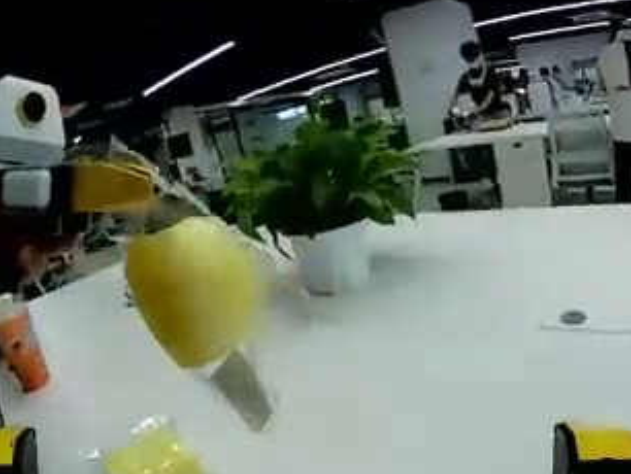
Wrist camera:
what depth is the white pot at
Use meters.
0.794
need width of the white pot
Use meters.
0.133
What distance is there between the white pot at [330, 258] and the potted plant at [314, 188] in meters?
0.144
